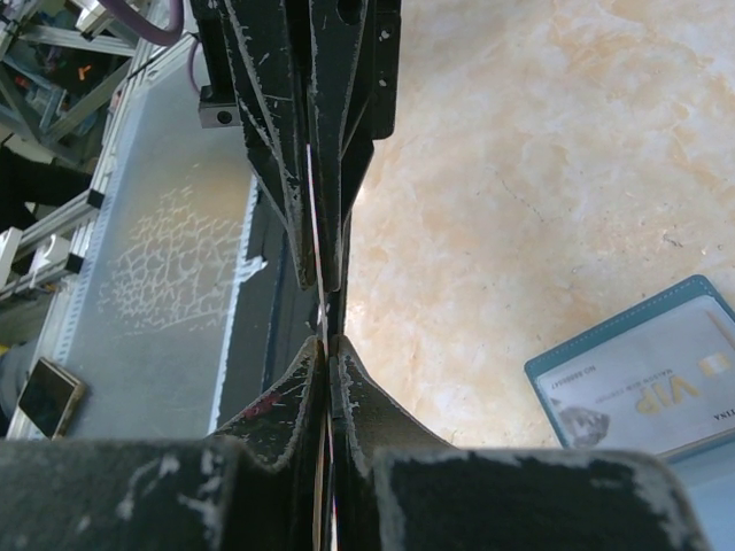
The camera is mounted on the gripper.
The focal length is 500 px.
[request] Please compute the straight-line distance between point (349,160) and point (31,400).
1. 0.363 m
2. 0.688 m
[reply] 2
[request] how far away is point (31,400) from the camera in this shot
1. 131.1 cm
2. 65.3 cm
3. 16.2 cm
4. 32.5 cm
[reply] 2
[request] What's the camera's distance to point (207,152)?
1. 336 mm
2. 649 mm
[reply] 2
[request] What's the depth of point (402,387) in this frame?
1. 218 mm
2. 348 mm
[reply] 2
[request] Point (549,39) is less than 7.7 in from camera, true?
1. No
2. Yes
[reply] 1
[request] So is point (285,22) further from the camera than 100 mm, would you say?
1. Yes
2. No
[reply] 1
